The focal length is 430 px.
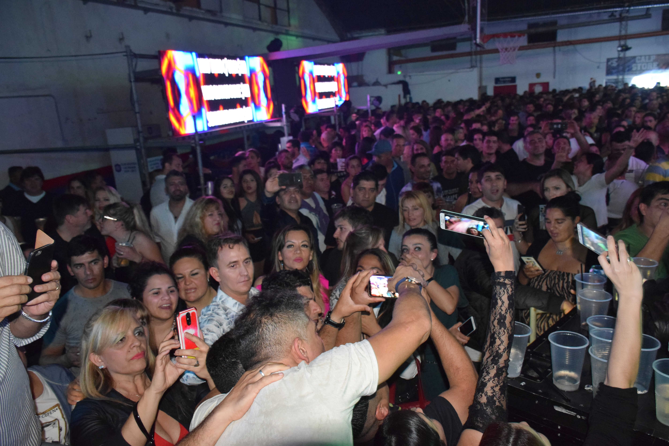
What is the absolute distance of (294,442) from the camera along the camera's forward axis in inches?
44.0

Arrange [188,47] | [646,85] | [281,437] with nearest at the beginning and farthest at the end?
[281,437], [188,47], [646,85]

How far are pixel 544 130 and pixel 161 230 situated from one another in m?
6.12

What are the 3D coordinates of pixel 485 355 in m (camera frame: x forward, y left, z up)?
(1.47, -0.52, -0.46)

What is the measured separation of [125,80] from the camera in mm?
8156

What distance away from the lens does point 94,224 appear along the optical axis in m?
3.87

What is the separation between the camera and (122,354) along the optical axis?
6.31 feet

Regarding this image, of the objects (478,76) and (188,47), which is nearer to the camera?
(188,47)

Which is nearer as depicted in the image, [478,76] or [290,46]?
[290,46]

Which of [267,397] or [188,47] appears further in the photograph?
[188,47]

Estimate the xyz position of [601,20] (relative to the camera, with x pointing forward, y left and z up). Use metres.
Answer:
(18.67, -11.70, 8.88)

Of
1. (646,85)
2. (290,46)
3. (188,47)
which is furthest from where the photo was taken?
(646,85)

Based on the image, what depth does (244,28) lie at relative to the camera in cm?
1252

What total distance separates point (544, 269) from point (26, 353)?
376 centimetres

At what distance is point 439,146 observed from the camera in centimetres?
703

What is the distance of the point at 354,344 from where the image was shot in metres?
1.26

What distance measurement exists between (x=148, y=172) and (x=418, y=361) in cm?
480

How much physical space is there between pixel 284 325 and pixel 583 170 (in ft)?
13.5

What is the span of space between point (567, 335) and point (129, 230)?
308cm

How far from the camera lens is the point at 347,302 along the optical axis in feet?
5.88

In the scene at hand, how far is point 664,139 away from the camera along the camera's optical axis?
5617 mm

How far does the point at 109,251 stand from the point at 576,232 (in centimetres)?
363

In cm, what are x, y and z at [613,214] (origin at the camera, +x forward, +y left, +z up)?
(457, -300, 10)
